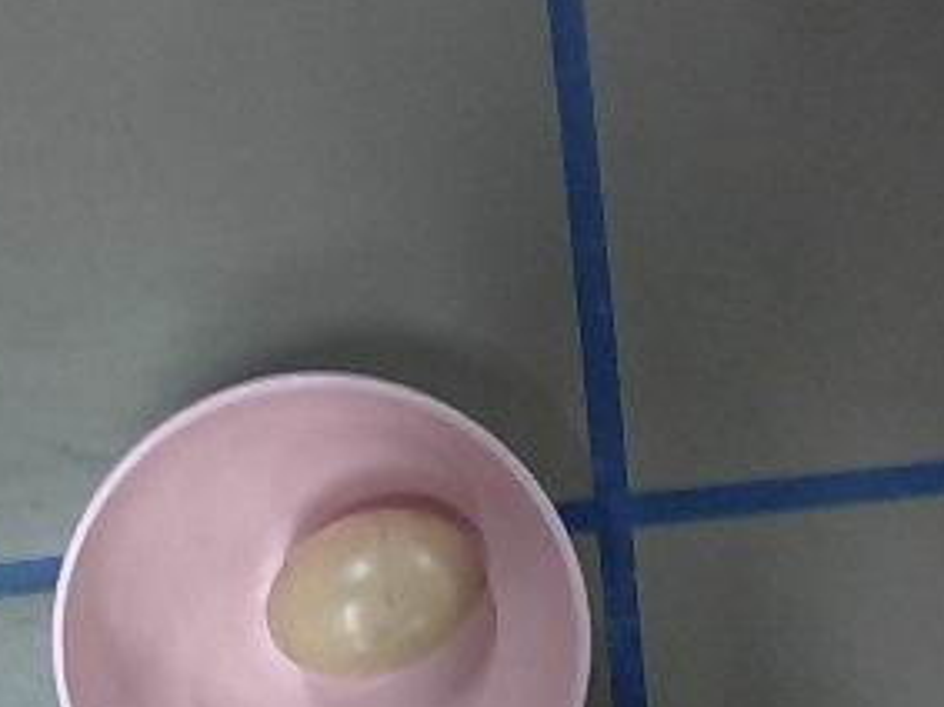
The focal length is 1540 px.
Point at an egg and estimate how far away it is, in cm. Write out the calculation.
Position in the image: (371, 588)
Opposite edges: (271, 591), (482, 591)
Size in pixels = 482 - 271 = 211 px
Real size ≈ 5.6 cm
Depth = focal length × real size / size in pixels = 1540 × 5.6 / 211 = 40.9 cm
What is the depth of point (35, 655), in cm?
44.3
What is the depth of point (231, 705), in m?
0.436
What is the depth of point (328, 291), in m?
0.431
